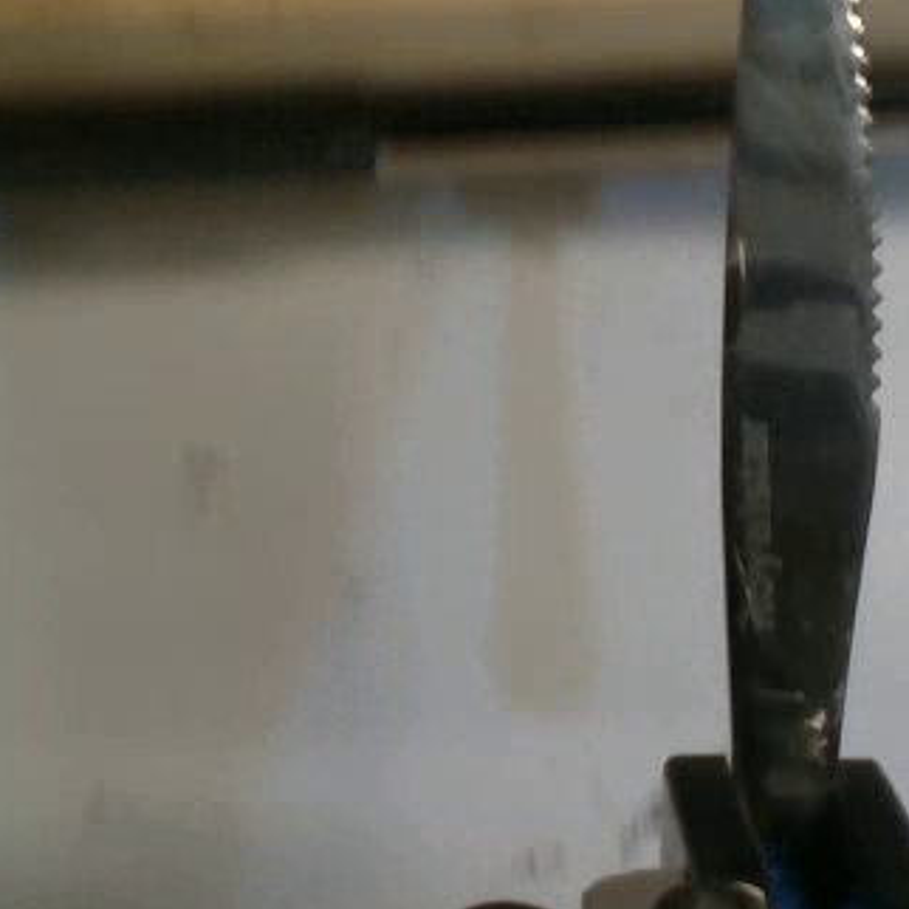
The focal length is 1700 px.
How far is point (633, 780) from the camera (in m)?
0.372
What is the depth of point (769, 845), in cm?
17.6
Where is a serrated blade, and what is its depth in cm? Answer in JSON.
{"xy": [800, 419], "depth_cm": 16.7}
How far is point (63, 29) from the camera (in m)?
0.285
